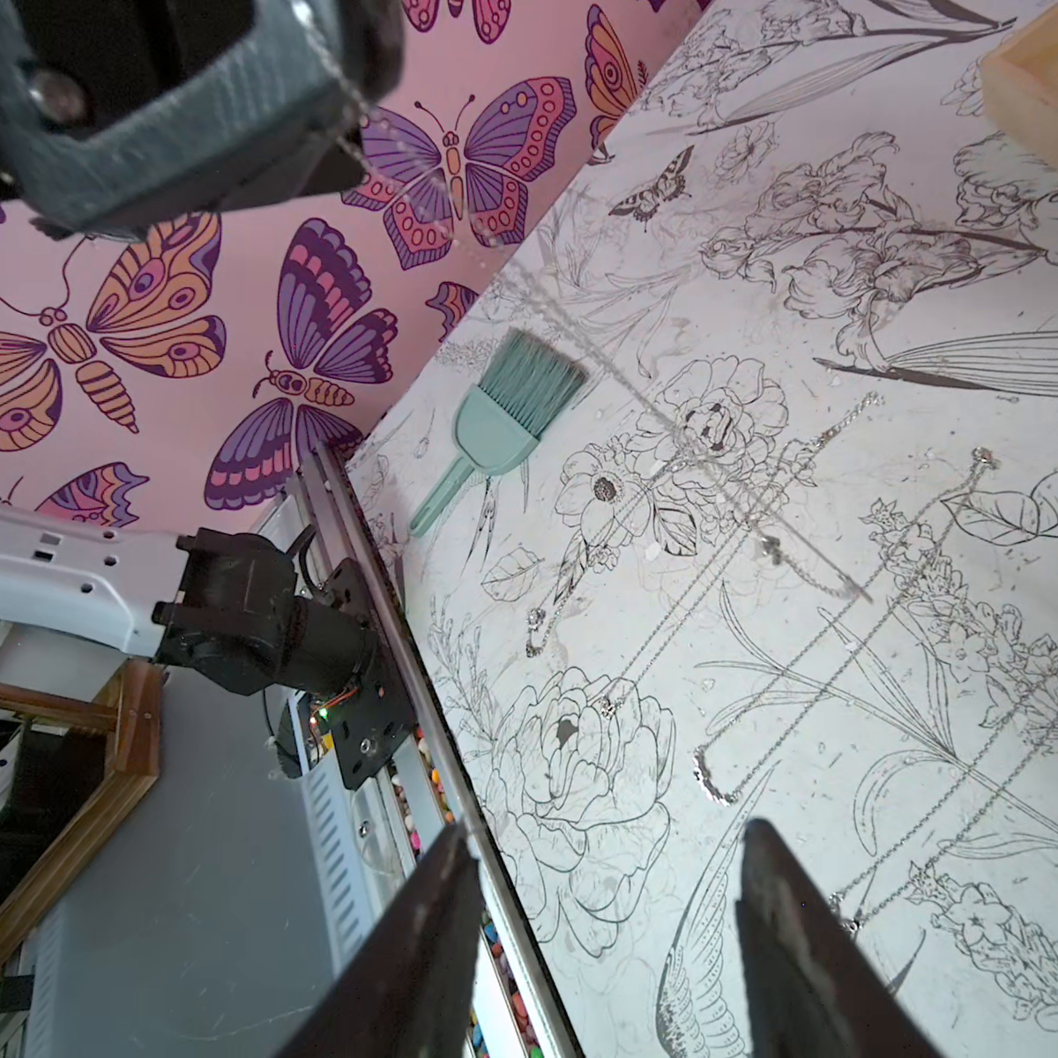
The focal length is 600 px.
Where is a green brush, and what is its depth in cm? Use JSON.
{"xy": [525, 387], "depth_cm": 50.6}
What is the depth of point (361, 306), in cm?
65.8
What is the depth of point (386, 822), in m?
0.405
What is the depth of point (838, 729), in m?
0.275
